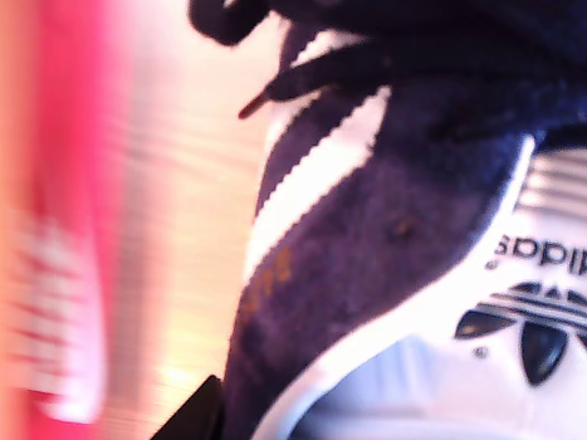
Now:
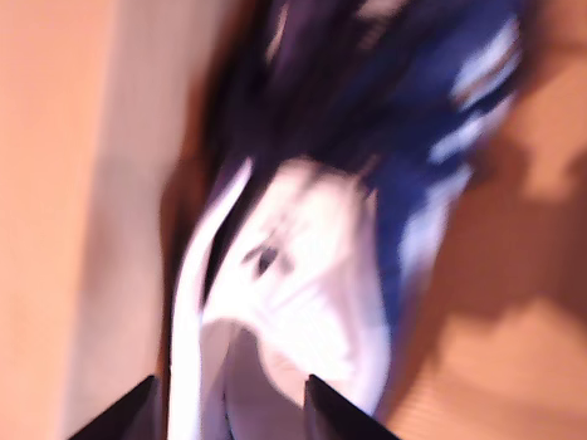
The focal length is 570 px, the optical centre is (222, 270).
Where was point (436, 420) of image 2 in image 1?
out of view
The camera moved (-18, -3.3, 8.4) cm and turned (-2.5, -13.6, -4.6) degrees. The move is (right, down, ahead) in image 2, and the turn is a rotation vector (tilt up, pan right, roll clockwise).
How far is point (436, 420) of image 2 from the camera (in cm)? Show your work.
Match in image 1: out of view, so can't triangulate
Depth ≈ 24.2 cm
